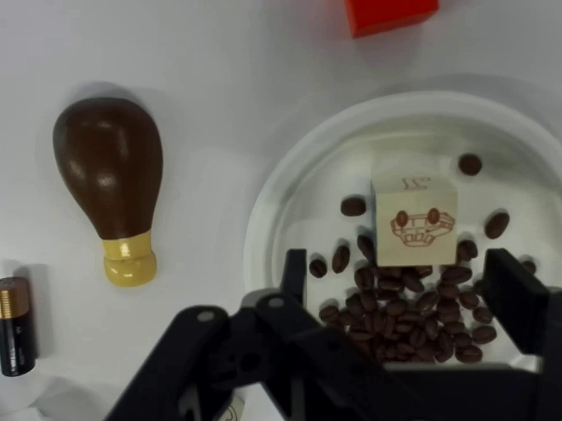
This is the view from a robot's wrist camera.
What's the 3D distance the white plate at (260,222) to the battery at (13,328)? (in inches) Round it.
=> 5 inches
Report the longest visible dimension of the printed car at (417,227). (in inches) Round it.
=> 1 inch
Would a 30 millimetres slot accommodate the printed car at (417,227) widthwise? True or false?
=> True
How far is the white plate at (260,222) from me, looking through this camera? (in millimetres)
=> 186 millimetres
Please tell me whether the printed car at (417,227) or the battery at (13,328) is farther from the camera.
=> The battery
